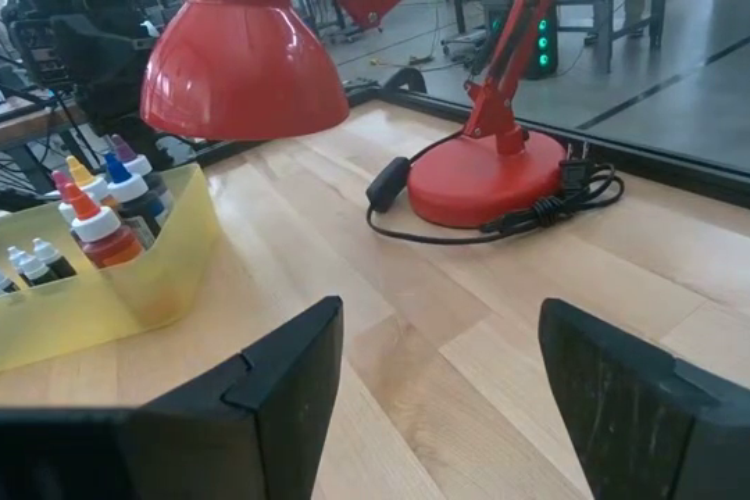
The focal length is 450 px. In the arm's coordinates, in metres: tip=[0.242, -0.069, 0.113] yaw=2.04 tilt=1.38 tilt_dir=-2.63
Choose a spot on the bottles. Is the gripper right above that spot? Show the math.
Bottles: pixel (99, 209)
Where the gripper would land: below the picture
Error right in the picture ≈ -0.239 m
Error up in the picture ≈ 0.203 m
Picture right, in the arm's axes = (cos(yaw), sin(yaw)) = (cos(2.04), sin(2.04)) = (-0.452, 0.892)
Picture up, in the arm's axes = (-sin(yaw), cos(yaw)) = (-0.892, -0.452)
Move = error right * picture right + error up * picture up = -0.239 * (-0.452, 0.892) + 0.203 * (-0.892, -0.452) = (-0.073, -0.305) m
New position = tip + move = (0.242, -0.069) + (-0.073, -0.305) = (0.169, -0.374) m
Distance to move = sqrt((-0.073)^2 + (-0.305)^2) = 0.314 m
Lined up (within 0.02 m)? 0.314 >= 0.02, so no
